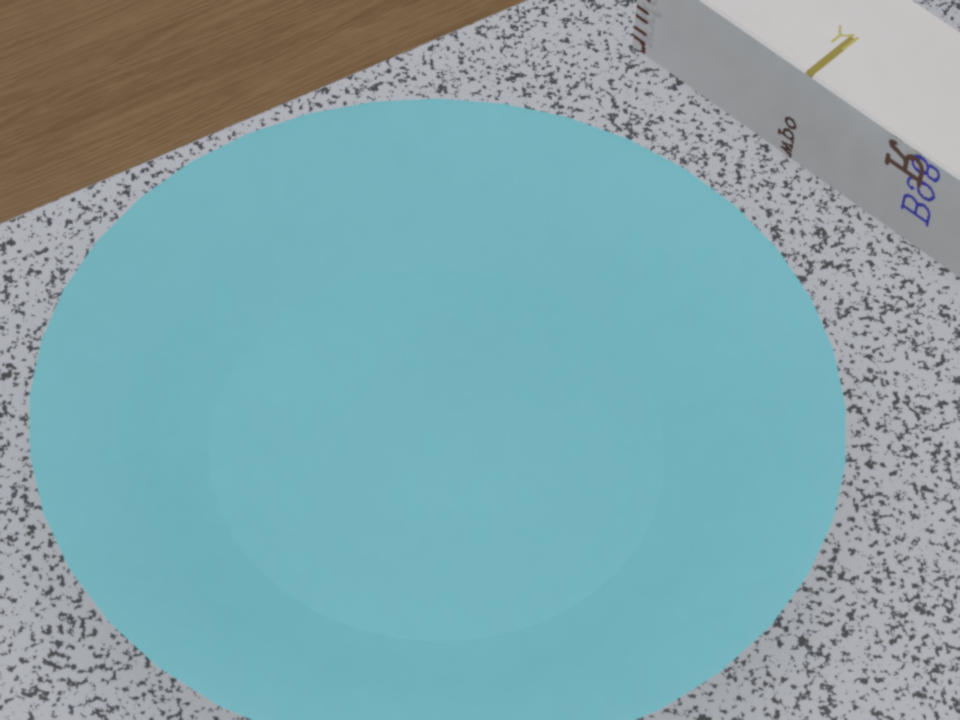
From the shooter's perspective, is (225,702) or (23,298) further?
(23,298)

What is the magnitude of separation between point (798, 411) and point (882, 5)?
0.130 m

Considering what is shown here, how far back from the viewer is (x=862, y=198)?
2.637 feet

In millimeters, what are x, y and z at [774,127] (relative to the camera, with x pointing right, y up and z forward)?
(81, 64, 814)

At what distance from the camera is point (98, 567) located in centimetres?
70.3

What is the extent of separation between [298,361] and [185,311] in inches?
1.25

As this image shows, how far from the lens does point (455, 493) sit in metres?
0.741

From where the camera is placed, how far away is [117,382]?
74.5 cm

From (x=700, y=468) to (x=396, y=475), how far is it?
0.076 meters

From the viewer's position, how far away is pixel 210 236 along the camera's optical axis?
0.774 metres

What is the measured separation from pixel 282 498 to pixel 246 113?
41.48 inches

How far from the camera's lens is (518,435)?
753 mm

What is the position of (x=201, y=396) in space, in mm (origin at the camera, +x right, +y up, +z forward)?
(-71, -9, 755)

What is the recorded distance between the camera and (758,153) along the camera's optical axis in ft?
2.686

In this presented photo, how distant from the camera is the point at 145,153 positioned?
1.750m

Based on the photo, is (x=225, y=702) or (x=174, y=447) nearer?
(x=225, y=702)

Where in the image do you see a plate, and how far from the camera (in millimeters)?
(437, 421), 754 millimeters

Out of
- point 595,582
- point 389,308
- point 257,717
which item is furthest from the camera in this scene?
point 389,308
